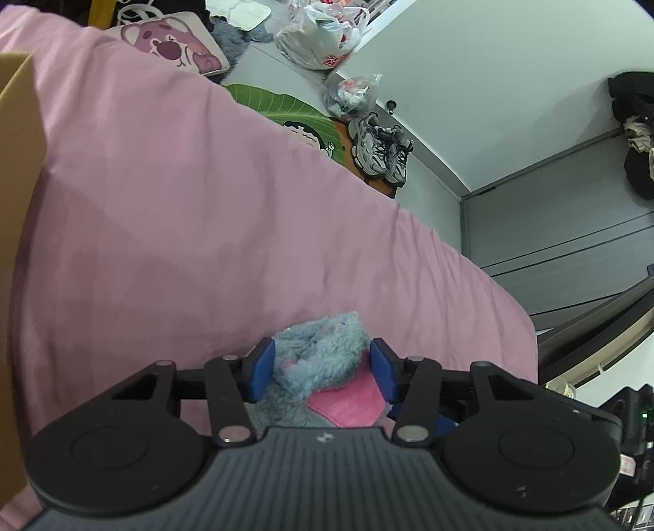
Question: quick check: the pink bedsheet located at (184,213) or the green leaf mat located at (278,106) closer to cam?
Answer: the pink bedsheet

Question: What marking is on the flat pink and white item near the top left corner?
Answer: It has a pink cartoon animal face with a large dark nose.

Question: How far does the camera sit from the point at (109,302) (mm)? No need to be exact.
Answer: roughly 139 mm

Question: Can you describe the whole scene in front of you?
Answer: My gripper is over a bed covered in plain pink fabric, with a fluffy blue-grey and pink item between its fingers. Beyond the bed, a pair of sneakers, a green leaf-shaped mat and some plastic bags are on the floor next to a white wall. A grey panelled surface is on the right, and a tan panel stands along the left edge.

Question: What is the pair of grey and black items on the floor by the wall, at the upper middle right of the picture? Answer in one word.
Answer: Shoes

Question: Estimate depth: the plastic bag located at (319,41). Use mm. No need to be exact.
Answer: roughly 853 mm

